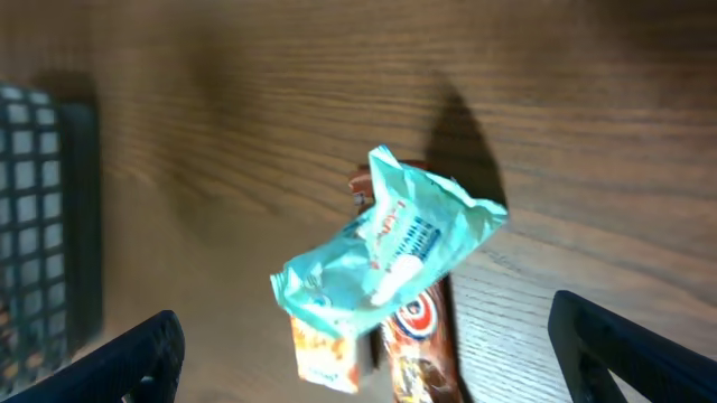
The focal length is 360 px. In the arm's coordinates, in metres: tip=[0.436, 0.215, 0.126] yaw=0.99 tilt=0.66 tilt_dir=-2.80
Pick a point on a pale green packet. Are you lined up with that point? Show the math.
Pale green packet: pixel (347, 283)
Where the gripper would land if lowered straight down: (467, 259)
Gap right in the image ≈ -0.056 m
Gap up in the image ≈ -0.015 m
Image right, in the arm's axes = (cos(yaw), sin(yaw)) = (cos(0.99), sin(0.99)) = (0.549, 0.836)
Image up, in the arm's axes = (-sin(yaw), cos(yaw)) = (-0.836, 0.549)
Move = gap right × image right + gap up × image up = -0.056 × (0.549, 0.836) + (-0.015) × (-0.836, 0.549) = (-0.018, -0.055) m
Target = tip + move = (0.436, 0.215) + (-0.018, -0.055) = (0.418, 0.160) m
Distance to move = √((-0.018)² + (-0.055)²) = 0.058 m
Lined up (within 0.02 m)? 0.058 ≥ 0.02, so no
